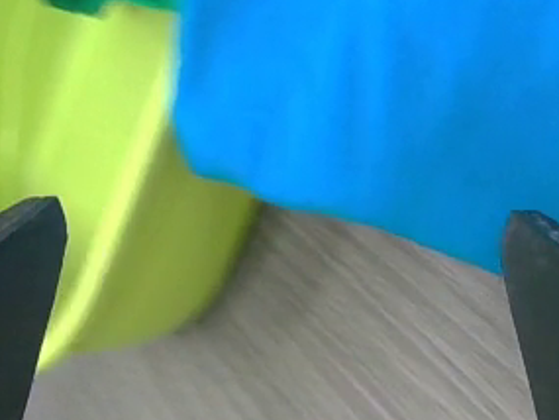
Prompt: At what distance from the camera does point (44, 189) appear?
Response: Around 50 cm.

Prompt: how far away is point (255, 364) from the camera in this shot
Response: Around 32 cm.

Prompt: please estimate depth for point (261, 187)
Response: Around 25 cm.

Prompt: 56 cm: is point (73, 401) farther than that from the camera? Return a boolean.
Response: False

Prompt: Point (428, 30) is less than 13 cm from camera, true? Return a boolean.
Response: False

